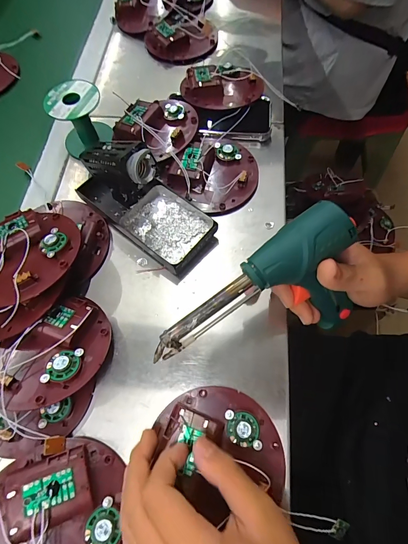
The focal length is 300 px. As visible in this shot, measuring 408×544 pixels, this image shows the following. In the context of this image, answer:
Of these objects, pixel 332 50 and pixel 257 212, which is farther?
pixel 332 50

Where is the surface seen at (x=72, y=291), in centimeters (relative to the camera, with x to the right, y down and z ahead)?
(-14.4, 2.2, 33.0)

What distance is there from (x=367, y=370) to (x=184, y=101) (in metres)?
0.43

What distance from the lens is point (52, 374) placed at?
267mm

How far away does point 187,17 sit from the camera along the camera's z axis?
0.51 m

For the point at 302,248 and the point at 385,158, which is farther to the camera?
the point at 385,158

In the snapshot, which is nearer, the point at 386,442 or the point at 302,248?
the point at 302,248

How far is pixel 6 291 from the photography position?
0.29 meters

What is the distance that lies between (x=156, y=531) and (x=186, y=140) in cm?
38.6

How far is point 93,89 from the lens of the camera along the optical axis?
0.37 m

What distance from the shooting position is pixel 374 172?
3.335 feet

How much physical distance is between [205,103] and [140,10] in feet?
0.84

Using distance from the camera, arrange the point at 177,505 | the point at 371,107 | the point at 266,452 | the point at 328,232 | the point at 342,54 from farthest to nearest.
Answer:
the point at 371,107, the point at 342,54, the point at 266,452, the point at 328,232, the point at 177,505

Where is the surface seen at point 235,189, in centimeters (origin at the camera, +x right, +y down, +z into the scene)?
(4.0, -10.5, 38.4)

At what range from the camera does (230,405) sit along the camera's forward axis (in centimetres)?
28.4

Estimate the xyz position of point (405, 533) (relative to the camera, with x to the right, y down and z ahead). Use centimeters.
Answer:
(17.8, 23.0, 26.6)

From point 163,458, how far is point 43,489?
0.10 metres

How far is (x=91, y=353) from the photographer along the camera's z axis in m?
0.29

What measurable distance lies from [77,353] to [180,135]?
28.9 centimetres

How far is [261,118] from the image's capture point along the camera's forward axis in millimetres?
424

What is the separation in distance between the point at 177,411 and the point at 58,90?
401 millimetres

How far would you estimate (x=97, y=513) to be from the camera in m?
0.24

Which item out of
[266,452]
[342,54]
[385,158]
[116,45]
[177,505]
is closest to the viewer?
[177,505]
